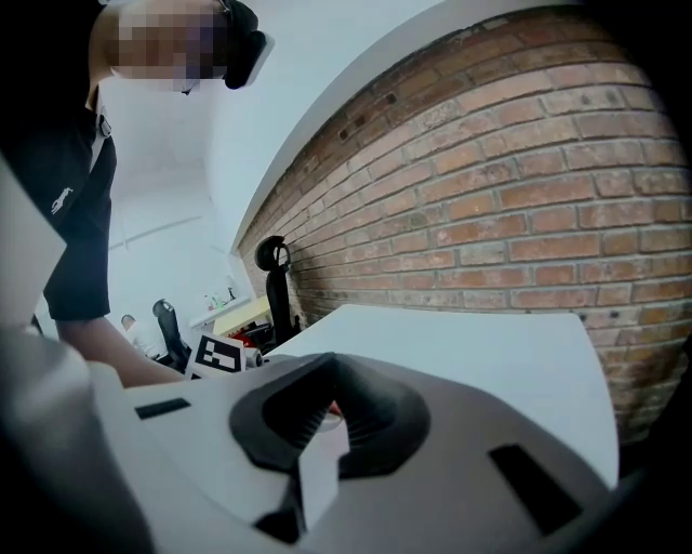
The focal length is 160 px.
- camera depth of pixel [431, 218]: 14.8 inches
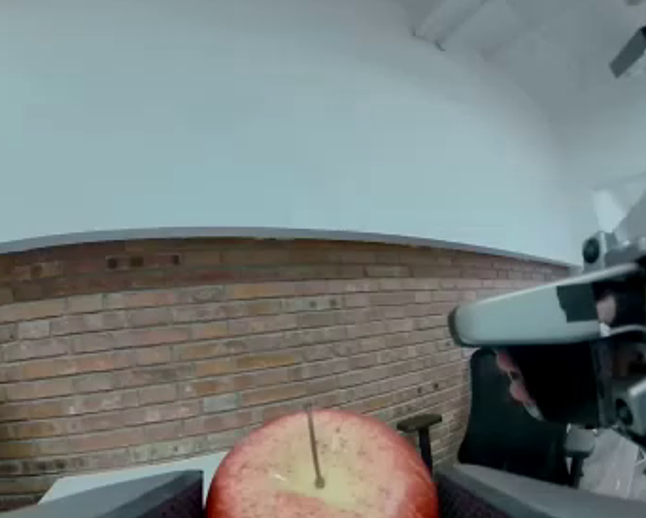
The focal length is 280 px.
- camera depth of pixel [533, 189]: 74.0 inches
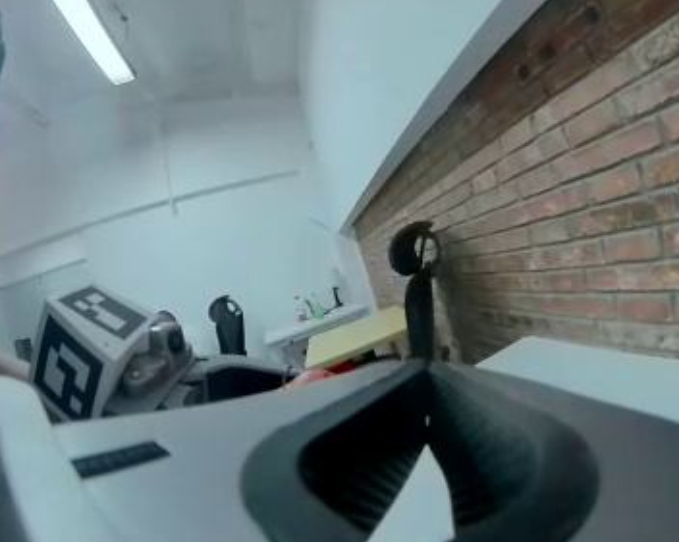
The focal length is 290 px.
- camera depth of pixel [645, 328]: 13.0 inches
